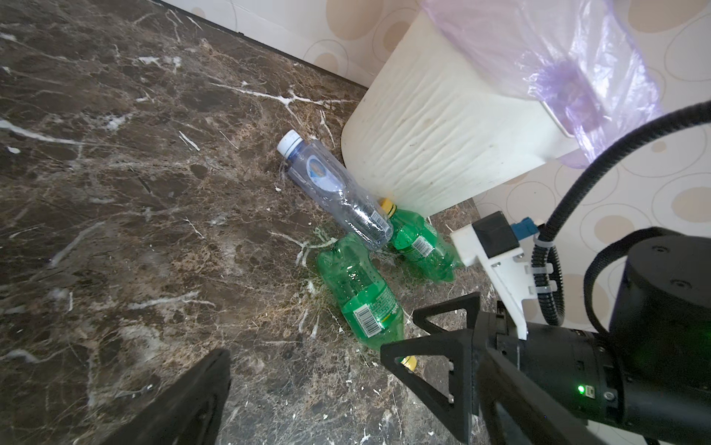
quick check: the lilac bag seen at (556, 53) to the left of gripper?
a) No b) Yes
a)
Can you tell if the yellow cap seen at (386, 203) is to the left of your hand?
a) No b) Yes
a)
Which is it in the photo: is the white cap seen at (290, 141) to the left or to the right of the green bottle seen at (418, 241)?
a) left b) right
a)
